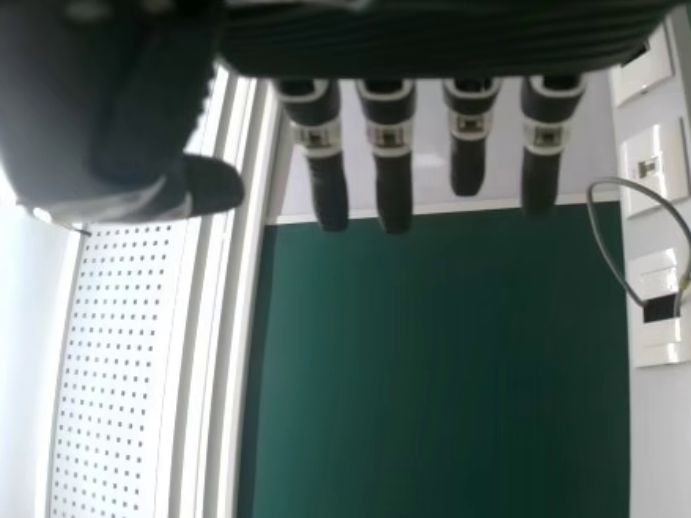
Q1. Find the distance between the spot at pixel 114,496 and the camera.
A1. 24.8 inches

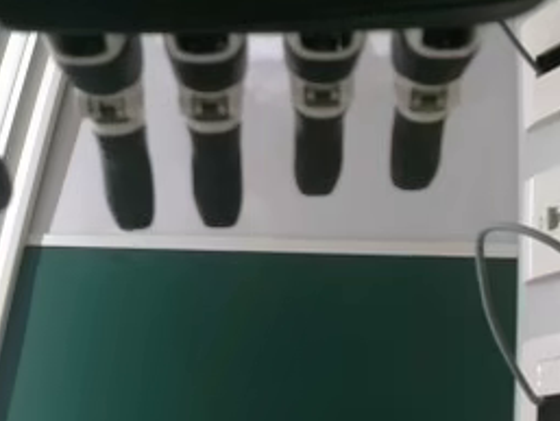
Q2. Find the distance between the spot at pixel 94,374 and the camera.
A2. 21.9 inches

